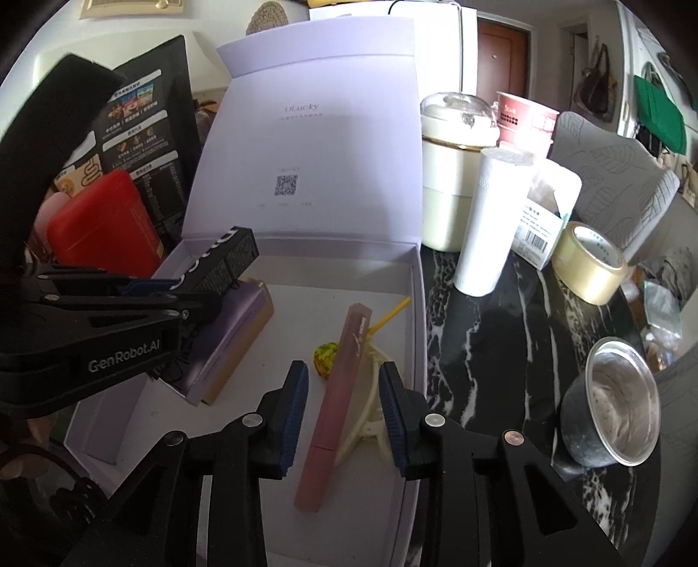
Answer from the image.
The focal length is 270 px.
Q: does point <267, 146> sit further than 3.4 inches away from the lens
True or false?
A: true
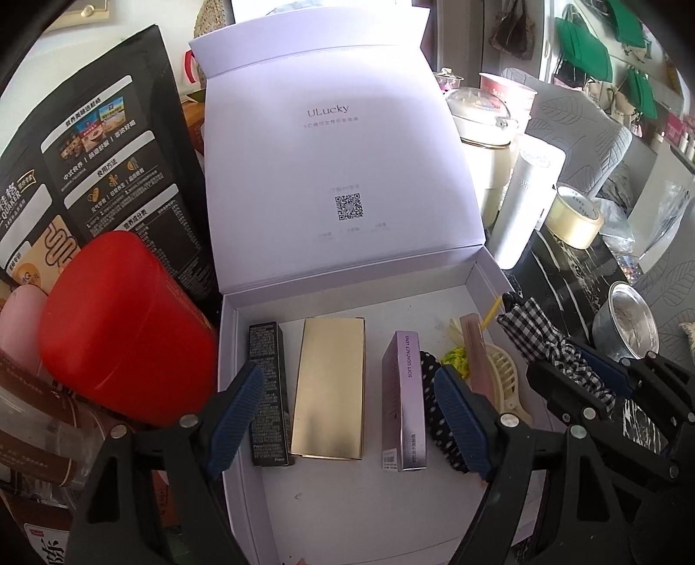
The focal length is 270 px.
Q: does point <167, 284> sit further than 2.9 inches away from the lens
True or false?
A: true
